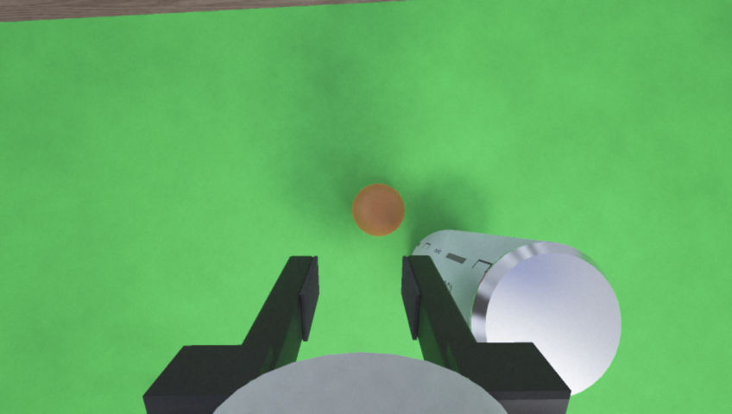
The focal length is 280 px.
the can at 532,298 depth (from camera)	11.4 cm
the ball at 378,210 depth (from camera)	19.3 cm
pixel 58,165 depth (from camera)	21.6 cm
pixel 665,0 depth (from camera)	26.0 cm
